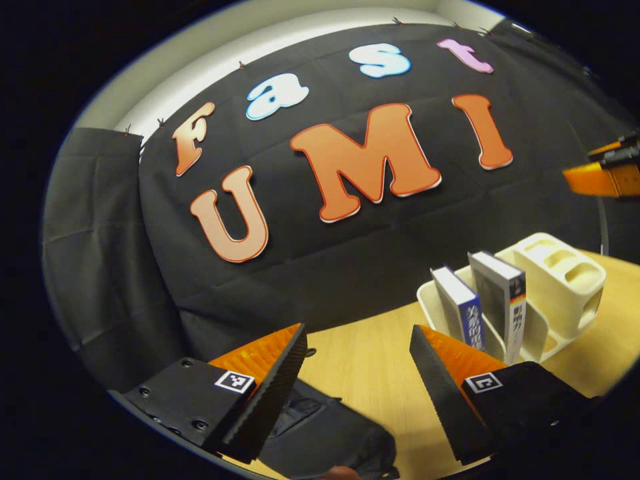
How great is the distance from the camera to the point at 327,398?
0.364 metres

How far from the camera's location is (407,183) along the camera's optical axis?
537 mm

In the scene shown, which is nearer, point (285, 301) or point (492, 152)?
point (492, 152)

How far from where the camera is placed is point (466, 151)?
46.3cm

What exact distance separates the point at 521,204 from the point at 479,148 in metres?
0.241

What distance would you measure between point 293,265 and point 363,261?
22.4 cm

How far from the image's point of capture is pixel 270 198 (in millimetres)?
638

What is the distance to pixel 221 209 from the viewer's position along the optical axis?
686mm

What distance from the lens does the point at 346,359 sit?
51.3 centimetres

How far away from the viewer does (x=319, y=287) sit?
69.7 cm

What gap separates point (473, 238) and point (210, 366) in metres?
0.718

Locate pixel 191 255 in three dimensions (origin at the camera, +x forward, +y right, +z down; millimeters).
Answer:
(751, -525, 64)

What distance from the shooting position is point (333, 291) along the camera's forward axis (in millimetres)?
693

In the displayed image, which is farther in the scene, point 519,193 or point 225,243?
point 225,243

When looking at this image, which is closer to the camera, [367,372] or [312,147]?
[367,372]

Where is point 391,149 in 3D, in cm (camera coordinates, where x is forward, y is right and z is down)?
(52.2, 18.8, -28.9)

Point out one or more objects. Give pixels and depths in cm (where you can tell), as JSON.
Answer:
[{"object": "wooden table", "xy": [371, 360], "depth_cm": 46.6}, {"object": "dark schoolbag", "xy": [325, 433]}, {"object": "white bookshelf", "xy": [551, 293]}]

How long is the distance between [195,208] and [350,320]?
2.419 ft
